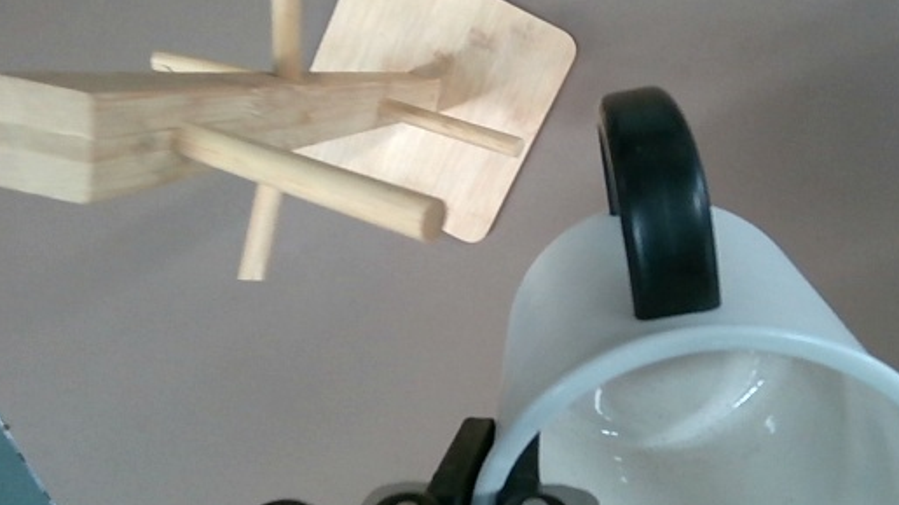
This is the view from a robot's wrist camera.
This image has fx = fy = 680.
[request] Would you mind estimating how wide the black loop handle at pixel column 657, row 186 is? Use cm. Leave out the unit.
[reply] 1.7
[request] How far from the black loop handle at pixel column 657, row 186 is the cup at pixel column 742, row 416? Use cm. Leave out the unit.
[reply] 10.8
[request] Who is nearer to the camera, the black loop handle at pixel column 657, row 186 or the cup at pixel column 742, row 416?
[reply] black loop handle
